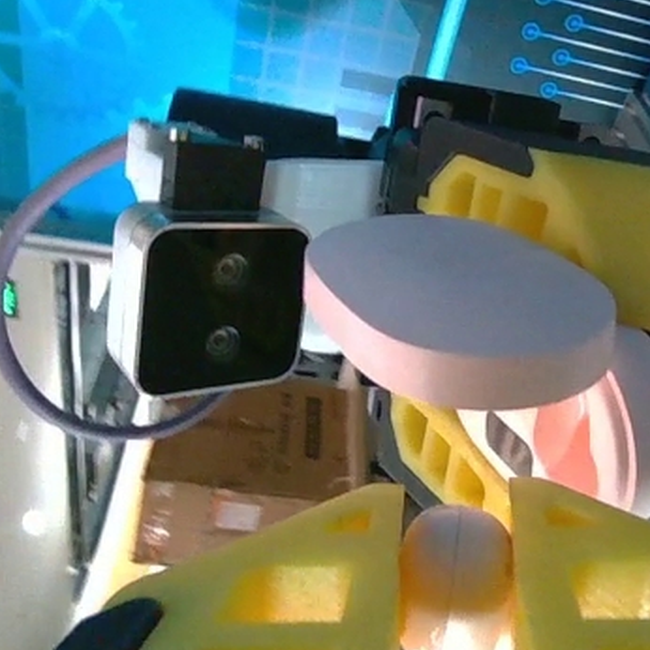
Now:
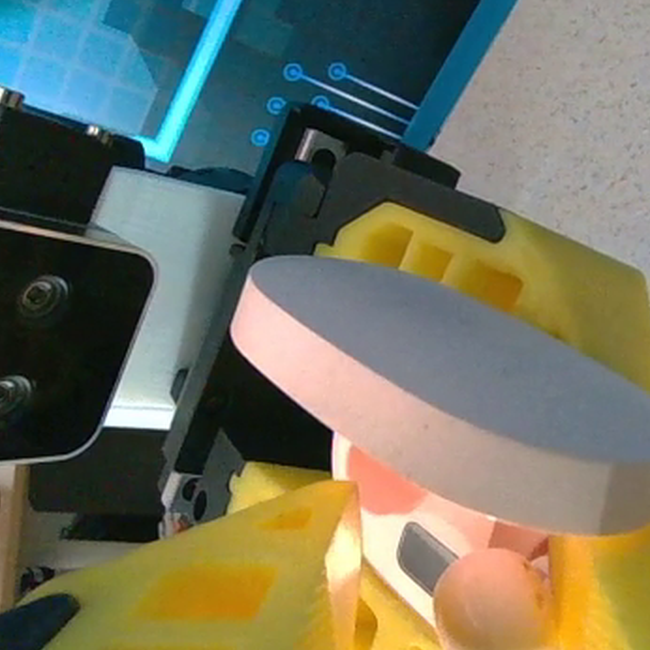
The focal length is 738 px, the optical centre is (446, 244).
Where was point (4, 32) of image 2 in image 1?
[291, 7]
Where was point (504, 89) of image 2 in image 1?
out of view
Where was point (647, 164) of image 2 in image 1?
out of view
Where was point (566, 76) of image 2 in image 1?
out of view
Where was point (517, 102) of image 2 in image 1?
out of view
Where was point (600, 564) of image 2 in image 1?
on the gripper
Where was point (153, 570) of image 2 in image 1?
on the gripper
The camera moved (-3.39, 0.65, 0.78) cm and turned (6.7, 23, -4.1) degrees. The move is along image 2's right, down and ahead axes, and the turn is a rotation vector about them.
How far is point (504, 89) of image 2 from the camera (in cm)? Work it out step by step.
Same point in image 1: out of view, so can't triangulate
Estimated depth ≈ 64.1 cm
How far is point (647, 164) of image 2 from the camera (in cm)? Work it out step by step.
Same point in image 1: out of view, so can't triangulate
Estimated depth ≈ 48.8 cm
